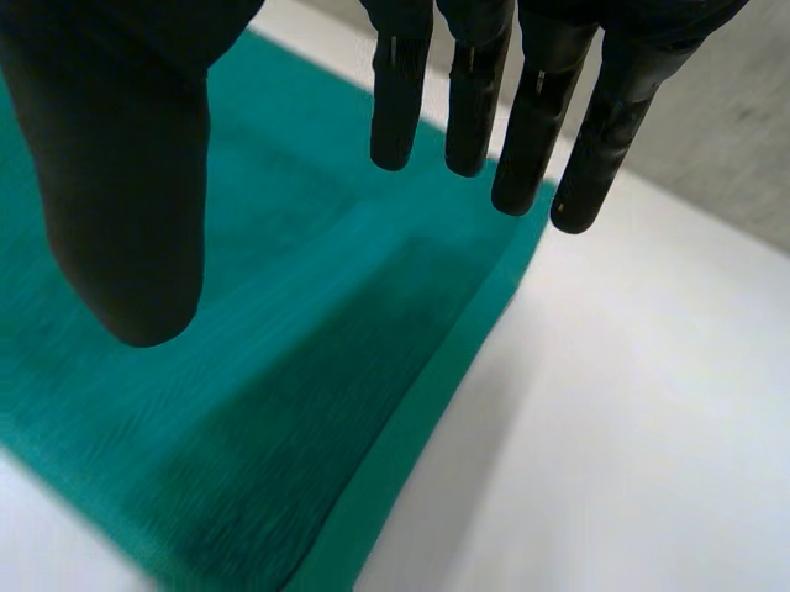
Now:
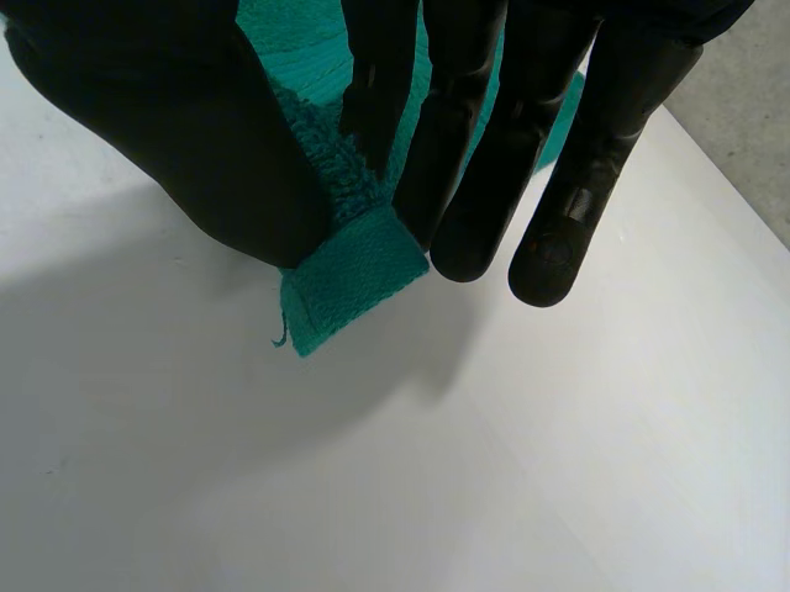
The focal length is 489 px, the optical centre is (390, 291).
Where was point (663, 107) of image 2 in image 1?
hidden
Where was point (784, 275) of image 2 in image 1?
[775, 275]
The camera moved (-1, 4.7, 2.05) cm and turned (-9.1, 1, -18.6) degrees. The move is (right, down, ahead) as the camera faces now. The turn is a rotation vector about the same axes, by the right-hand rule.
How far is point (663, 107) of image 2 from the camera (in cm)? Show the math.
In image 1: hidden, so can't triangulate
Depth ≈ 54.2 cm
